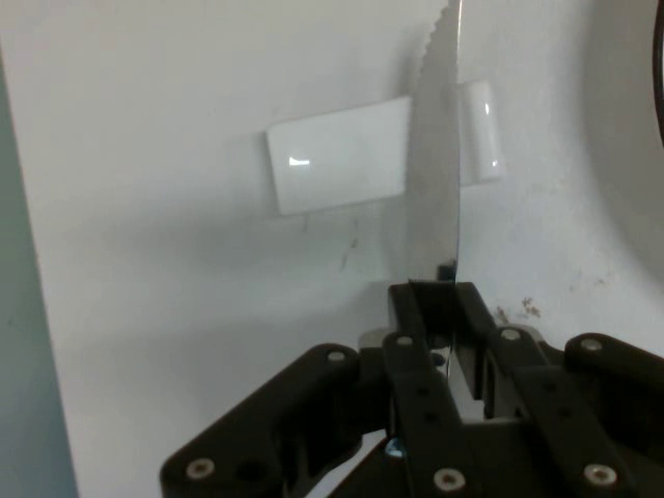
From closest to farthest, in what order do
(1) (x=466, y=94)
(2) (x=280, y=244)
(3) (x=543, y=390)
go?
1. (3) (x=543, y=390)
2. (1) (x=466, y=94)
3. (2) (x=280, y=244)

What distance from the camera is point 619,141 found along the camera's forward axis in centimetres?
19.9

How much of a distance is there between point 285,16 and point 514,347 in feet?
0.45

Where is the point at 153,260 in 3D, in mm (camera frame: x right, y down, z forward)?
(-66, 5, 233)

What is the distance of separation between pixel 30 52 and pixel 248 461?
0.20m

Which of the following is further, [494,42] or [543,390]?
[494,42]

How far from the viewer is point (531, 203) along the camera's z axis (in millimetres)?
206

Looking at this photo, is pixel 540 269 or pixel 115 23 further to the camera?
pixel 115 23

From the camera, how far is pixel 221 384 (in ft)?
0.76

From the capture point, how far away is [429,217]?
20.9cm

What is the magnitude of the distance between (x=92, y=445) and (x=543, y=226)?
18.5cm

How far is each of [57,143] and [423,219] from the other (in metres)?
0.14

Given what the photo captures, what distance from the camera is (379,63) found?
8.32 inches

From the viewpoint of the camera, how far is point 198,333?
232 millimetres

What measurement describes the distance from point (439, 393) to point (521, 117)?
11.8cm

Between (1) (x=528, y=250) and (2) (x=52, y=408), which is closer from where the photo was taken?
(1) (x=528, y=250)

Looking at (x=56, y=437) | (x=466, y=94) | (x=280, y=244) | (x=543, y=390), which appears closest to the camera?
(x=543, y=390)

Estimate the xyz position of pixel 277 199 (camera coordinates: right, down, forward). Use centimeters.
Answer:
(-1.8, -1.6, 21.0)

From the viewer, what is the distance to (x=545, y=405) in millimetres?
112

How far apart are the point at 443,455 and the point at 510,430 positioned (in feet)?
0.07

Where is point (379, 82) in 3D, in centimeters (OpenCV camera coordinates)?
(1.6, -5.6, 21.2)

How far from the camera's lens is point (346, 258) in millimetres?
219

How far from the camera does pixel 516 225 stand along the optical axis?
207 millimetres
